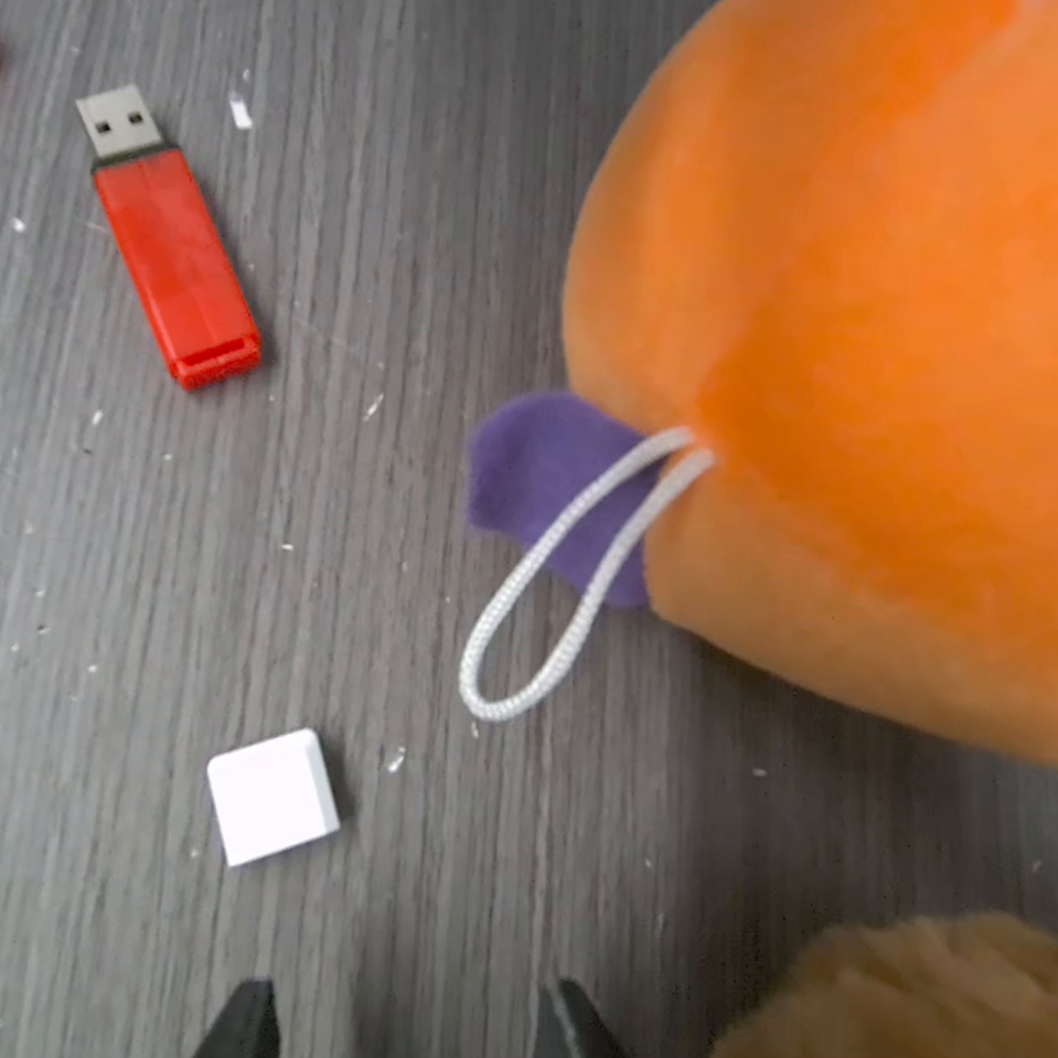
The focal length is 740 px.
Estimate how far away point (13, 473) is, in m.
0.13
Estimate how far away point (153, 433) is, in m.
0.13
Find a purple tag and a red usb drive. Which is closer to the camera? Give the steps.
Purple tag: at (552, 440), depth ≈ 9.8 cm
Red usb drive: at (147, 188), depth ≈ 13.4 cm
Comparison: 9.8 < 13.4
Closer to the camera: purple tag
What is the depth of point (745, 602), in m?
0.10
